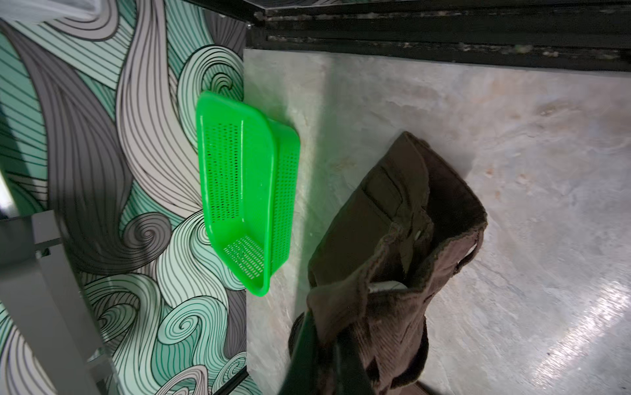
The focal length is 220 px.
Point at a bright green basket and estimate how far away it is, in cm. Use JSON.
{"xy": [248, 150], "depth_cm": 53.5}
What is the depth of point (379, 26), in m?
0.329
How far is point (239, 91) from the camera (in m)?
0.529
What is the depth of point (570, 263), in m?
0.224
